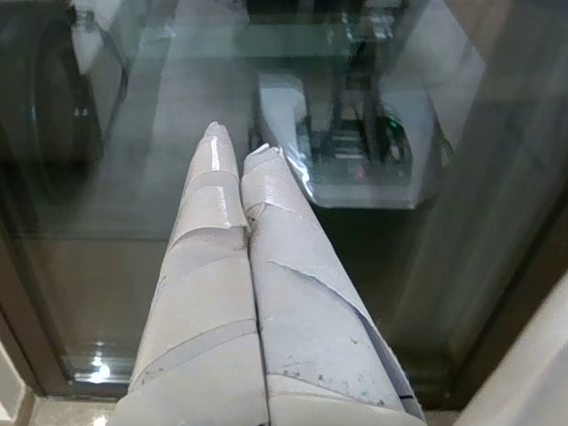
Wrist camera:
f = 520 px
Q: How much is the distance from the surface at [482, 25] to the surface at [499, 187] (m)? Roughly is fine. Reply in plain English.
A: Going straight from the surface at [482, 25] to the surface at [499, 187] covers 0.26 metres.
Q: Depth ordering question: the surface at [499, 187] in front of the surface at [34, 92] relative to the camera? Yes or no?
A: No
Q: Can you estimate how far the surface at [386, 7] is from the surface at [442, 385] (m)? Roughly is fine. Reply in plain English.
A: Measured point to point, the surface at [442, 385] and the surface at [386, 7] are 0.87 metres apart.
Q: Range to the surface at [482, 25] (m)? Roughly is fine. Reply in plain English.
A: The surface at [482, 25] lies at roughly 0.62 metres from the camera.
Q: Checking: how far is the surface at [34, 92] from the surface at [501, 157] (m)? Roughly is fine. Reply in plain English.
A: As the crow flies, the surface at [34, 92] to the surface at [501, 157] is 0.62 metres.
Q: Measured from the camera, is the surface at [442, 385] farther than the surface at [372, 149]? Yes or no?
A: Yes
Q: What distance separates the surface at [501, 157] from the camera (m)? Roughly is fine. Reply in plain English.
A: The range from the camera to the surface at [501, 157] is 0.76 metres.
